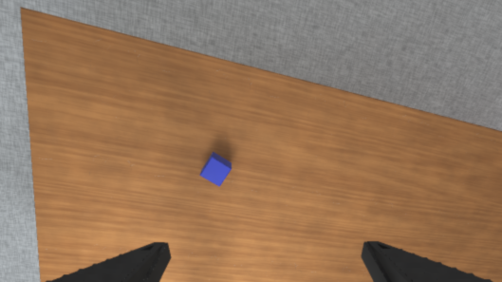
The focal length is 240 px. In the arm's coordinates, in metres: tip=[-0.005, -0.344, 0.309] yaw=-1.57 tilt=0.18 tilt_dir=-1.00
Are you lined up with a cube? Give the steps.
Cube: pixel (215, 169)
Where the gripper would land: (237, 135)
Error right in the image ≈ -0.037 m
Error up in the image ≈ -0.046 m
Image right, in the arm's axes = (cos(yaw), sin(yaw)) = (cos(-1.57), sin(-1.57)) = (0.001, -1.000)
Image up, in the arm's axes = (-sin(yaw), cos(yaw)) = (1.000, 0.001)
Move = error right · image right + error up · image up = -0.037 · (0.001, -1.000) + (-0.046) · (1.000, 0.001) = (-0.046, 0.037) m
Target = tip + move = (-0.005, -0.344) + (-0.046, 0.037) = (-0.051, -0.307) m
Distance to move = √((-0.046)² + 0.037²) = 0.059 m
Lined up (within 0.02 m)? 0.059 ≥ 0.02, so no
